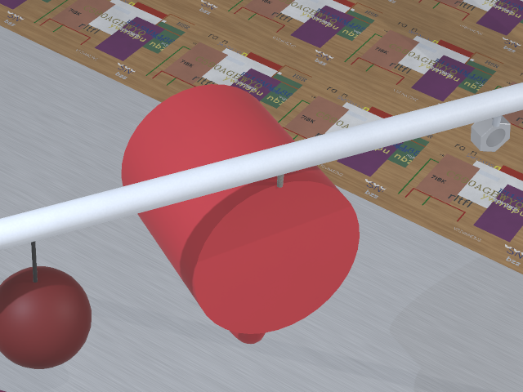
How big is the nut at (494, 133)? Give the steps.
Physical span ≈ 1.8 cm
Opposite edges: (471, 140), (509, 130)
Span in the image = √((509 − 471)² + (140 − 130)²) = 39 px
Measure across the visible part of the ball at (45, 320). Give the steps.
Physical span ≈ 4.2 cm
Opposite edges: (45, 266), (45, 368)
Span in the image = 368 − 266 = 102 px
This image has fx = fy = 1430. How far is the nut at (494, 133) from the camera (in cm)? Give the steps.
Depth = focal length × physical span ÷ span in the image = 1430 × 1.8 ÷ 39 = 66.0 cm
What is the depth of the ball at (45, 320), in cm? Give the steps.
Depth = focal length × physical span ÷ span in the image = 1430 × 4.2 ÷ 102 = 58.9 cm
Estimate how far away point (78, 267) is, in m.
1.003
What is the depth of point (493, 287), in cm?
101.6
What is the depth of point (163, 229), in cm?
64.3
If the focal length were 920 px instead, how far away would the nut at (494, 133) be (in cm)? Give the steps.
Depth = focal length × physical span ÷ span in the image = 920 × 1.8 ÷ 39 = 42.5 cm
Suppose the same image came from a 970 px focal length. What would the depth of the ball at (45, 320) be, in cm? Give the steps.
Depth = focal length × physical span ÷ span in the image = 970 × 4.2 ÷ 102 = 39.9 cm
